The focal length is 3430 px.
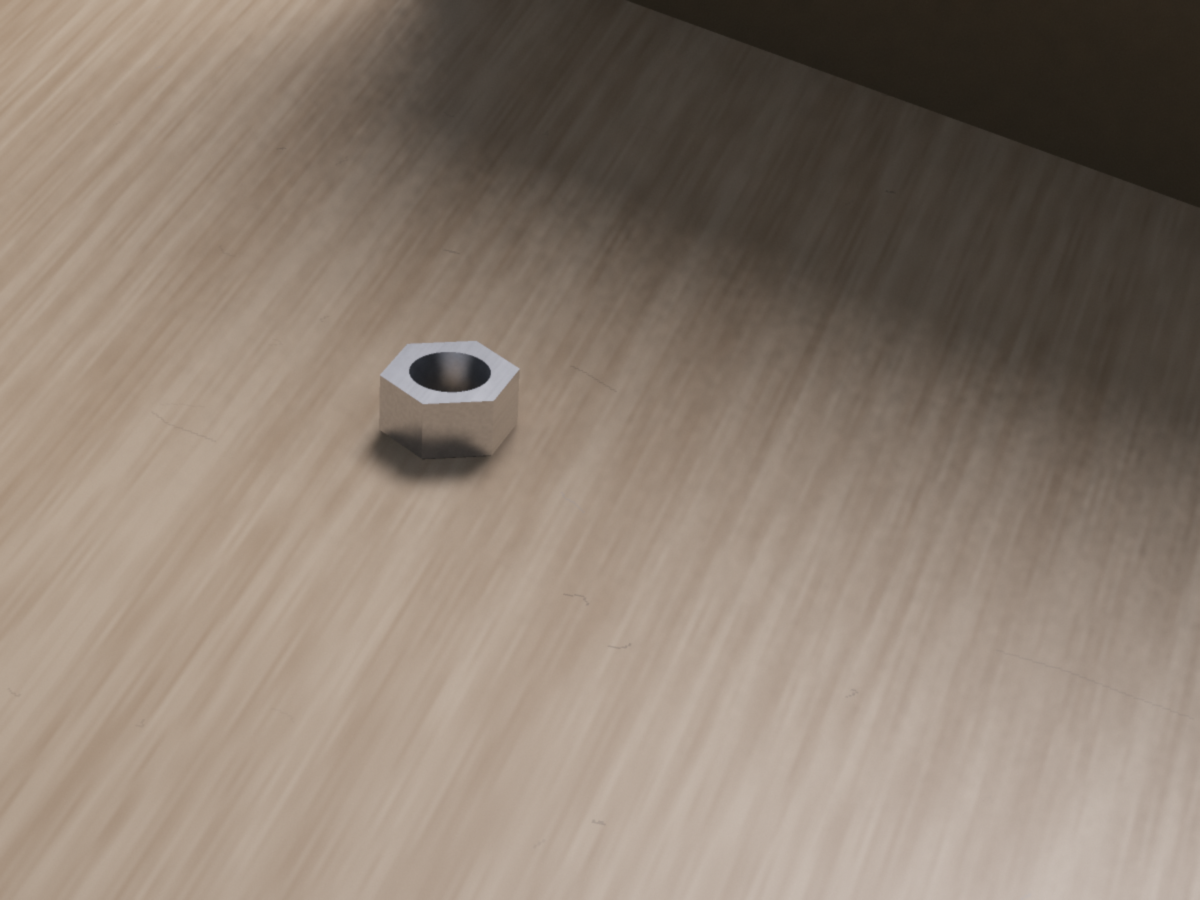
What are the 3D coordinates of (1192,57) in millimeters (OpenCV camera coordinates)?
(106, -70, 615)

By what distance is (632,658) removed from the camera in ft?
1.616

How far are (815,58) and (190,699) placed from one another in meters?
0.243

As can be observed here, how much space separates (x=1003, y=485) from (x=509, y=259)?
105 mm

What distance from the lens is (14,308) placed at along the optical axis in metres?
0.573

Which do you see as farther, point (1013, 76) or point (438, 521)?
point (1013, 76)

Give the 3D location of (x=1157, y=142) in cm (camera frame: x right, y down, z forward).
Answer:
(10.2, -5.6, 62.7)

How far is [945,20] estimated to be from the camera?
2.123 feet

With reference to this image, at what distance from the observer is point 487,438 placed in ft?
1.762

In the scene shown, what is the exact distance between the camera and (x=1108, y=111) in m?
0.631

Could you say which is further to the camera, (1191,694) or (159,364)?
(159,364)

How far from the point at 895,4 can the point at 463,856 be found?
25.6 centimetres

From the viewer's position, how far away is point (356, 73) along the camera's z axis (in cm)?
66.0

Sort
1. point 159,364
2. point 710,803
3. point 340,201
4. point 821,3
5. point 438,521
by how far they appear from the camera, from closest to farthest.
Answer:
1. point 710,803
2. point 438,521
3. point 159,364
4. point 340,201
5. point 821,3

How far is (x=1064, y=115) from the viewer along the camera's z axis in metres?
0.638

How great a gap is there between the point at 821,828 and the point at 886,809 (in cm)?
1.0

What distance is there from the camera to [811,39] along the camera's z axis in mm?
669
